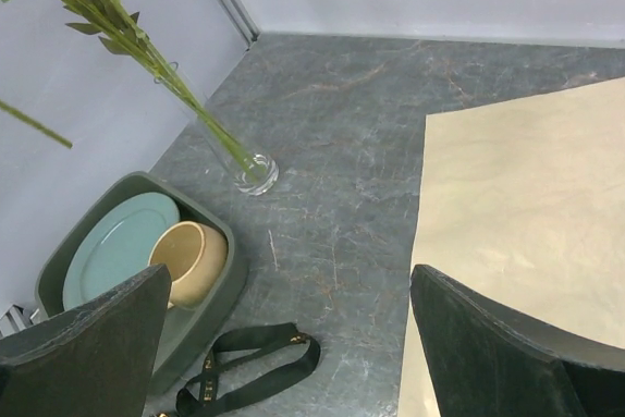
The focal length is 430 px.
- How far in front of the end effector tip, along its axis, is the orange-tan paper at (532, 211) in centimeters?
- 19 cm
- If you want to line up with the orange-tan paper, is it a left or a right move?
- right
